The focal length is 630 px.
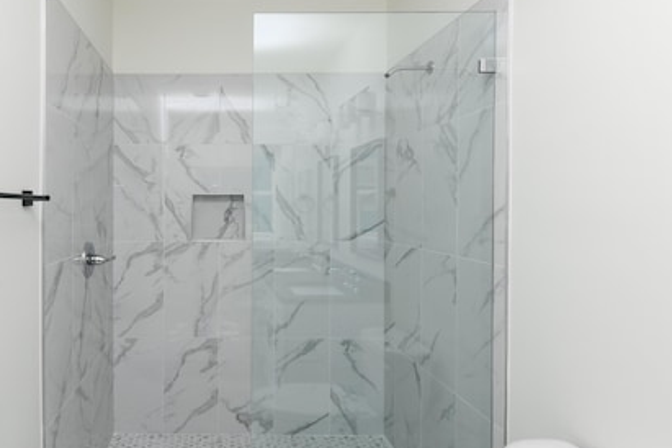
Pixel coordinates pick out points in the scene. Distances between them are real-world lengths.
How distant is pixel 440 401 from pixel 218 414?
1480 mm

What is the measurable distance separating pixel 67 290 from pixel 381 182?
122cm

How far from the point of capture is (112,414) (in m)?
3.20

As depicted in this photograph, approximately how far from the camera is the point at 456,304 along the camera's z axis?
7.45ft

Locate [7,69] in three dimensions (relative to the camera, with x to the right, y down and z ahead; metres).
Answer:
(-0.87, -0.41, 1.64)

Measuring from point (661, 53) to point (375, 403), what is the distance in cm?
149

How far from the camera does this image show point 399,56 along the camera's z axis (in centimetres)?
232

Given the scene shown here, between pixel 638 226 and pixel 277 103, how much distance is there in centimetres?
125

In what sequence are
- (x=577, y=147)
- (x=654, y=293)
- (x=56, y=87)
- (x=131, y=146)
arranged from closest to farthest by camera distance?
1. (x=654, y=293)
2. (x=577, y=147)
3. (x=56, y=87)
4. (x=131, y=146)

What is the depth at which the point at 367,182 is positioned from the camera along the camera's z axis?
2.27 metres

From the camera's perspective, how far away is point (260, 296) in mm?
2294

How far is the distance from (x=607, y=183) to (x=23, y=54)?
1592mm

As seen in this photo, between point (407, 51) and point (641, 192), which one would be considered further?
point (407, 51)

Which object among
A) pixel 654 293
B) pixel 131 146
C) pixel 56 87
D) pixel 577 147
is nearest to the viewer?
pixel 654 293

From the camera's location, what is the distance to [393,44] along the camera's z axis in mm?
2318

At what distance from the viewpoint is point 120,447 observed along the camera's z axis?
10.1 feet

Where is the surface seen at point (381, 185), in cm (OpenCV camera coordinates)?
(16, -13, 228)

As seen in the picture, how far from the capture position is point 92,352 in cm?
270

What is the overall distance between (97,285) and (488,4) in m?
2.00

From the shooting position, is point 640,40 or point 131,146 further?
point 131,146

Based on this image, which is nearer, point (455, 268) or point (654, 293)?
point (654, 293)

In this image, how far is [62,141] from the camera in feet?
7.13

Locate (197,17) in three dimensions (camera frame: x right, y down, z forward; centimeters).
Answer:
(-73, -108, 333)
